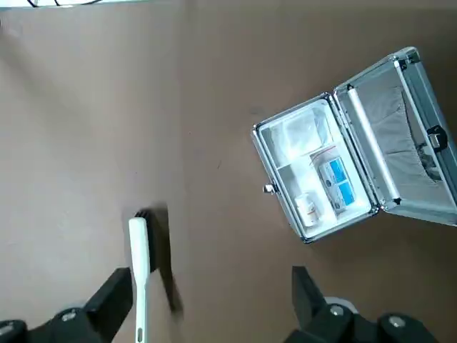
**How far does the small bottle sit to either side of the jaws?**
15 cm to the right

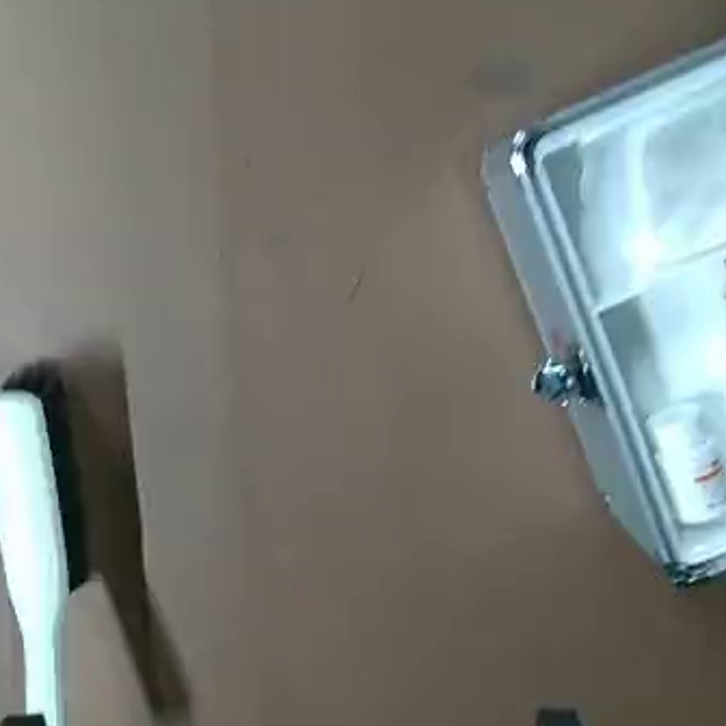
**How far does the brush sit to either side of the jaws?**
18 cm to the left

